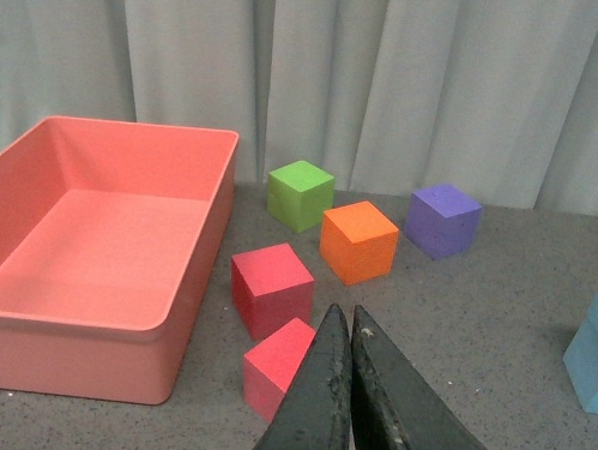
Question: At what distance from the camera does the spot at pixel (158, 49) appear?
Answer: 60.4 centimetres

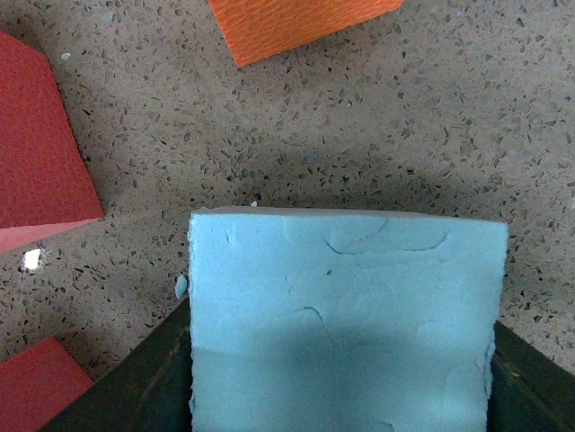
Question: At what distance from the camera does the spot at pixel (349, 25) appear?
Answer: 11.9 centimetres

